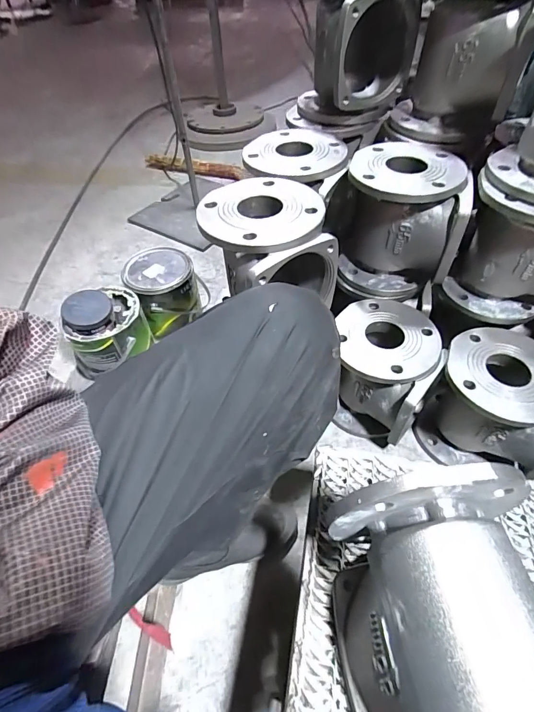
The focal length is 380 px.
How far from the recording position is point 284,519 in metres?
0.606

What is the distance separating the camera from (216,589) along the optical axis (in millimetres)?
581

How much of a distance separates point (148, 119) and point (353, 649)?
1957 mm

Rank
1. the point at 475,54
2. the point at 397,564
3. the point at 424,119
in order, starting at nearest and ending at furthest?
the point at 397,564, the point at 475,54, the point at 424,119

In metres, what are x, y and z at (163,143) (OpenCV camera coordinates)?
(-0.414, -0.851, 1.512)

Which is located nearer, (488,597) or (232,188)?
(488,597)

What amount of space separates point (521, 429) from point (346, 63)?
0.663 meters

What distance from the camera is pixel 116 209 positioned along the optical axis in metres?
1.266

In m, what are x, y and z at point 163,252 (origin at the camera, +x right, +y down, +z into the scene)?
(-0.236, -0.236, 0.863)

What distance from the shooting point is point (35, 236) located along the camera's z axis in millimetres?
1151

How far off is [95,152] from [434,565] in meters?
1.791

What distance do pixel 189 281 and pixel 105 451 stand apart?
0.558 meters

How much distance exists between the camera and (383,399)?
0.624m

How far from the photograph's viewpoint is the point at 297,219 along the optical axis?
1.663 ft

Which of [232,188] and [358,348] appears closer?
[232,188]

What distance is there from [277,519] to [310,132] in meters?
0.676

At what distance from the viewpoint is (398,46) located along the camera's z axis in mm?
627

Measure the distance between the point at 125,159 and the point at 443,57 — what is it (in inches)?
48.36

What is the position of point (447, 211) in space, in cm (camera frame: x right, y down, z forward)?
(27.0, -21.7, 56.5)

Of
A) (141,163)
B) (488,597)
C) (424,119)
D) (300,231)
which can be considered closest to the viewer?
(488,597)

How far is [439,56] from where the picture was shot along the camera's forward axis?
577 mm

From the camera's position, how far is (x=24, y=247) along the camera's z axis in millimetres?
1134

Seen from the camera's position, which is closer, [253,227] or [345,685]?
[345,685]
